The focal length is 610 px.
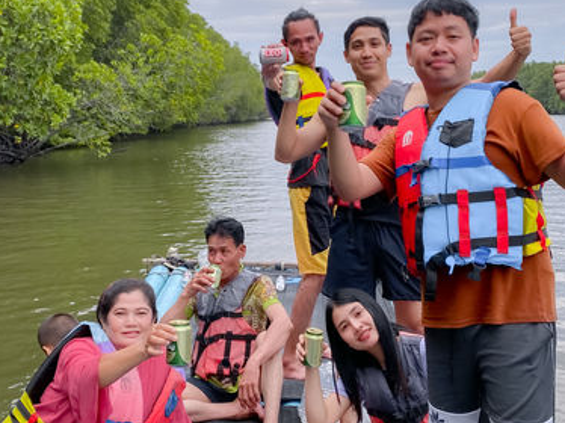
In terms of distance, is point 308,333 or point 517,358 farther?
point 308,333

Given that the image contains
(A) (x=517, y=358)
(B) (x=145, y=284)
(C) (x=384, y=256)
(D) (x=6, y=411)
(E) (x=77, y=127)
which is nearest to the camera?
(A) (x=517, y=358)

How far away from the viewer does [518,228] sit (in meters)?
2.09

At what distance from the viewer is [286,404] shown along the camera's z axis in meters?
4.21

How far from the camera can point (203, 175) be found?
802 inches

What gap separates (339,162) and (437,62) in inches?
20.4

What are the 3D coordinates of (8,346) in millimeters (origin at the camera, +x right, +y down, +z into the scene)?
(-2724, 1334, 6197)

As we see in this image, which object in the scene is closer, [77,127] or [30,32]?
[30,32]

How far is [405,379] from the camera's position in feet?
10.2

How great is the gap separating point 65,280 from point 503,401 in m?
7.30

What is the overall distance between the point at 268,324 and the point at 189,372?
0.75 m

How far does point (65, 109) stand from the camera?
18.0 m

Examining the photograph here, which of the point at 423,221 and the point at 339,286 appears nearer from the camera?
the point at 423,221

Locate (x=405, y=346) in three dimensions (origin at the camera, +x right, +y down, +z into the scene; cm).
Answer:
(64, 70, 324)

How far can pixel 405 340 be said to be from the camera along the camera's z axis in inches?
129

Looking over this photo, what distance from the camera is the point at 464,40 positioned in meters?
2.23

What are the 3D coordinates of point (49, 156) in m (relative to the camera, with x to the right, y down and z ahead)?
(-11.17, -2.67, 29.26)

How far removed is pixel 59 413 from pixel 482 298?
6.28 feet

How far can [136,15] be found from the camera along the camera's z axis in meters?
30.5

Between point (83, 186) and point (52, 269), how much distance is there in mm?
9290

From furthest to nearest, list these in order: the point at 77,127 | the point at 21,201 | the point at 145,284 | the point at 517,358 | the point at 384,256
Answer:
the point at 77,127
the point at 21,201
the point at 384,256
the point at 145,284
the point at 517,358

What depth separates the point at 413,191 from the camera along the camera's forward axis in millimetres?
2289

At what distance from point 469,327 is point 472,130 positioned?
2.24ft
